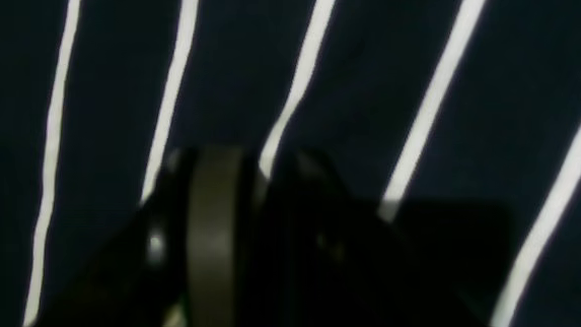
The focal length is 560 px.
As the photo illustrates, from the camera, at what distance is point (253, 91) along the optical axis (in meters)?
0.112

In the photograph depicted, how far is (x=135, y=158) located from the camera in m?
0.119

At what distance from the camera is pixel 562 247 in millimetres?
100

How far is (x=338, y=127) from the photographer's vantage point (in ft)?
0.354

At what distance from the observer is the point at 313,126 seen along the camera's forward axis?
0.358 feet

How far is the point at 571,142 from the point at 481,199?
1.7 centimetres

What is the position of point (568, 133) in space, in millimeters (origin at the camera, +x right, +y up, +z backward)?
(47, 5, -99)

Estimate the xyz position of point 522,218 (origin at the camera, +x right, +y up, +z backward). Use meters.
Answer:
(0.041, -0.010, -0.101)

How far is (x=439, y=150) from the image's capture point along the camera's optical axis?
0.340ft

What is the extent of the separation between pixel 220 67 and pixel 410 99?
0.123ft

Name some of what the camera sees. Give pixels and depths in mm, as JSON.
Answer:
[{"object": "t-shirt", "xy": [522, 22], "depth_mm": 99}]

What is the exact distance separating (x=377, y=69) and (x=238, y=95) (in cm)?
2.7

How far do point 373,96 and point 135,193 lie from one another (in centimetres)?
5.4

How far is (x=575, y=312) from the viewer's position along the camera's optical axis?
10.0 centimetres

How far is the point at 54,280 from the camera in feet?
0.413
